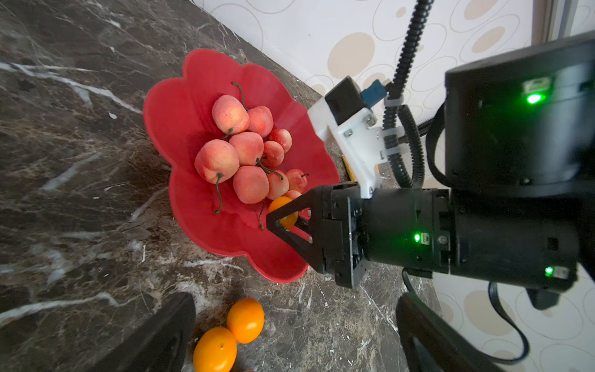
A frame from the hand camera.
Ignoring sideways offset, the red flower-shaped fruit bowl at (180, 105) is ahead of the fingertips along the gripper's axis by 15cm.
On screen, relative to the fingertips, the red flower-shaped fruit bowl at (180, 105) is higher.
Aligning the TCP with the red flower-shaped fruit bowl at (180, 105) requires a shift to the left.
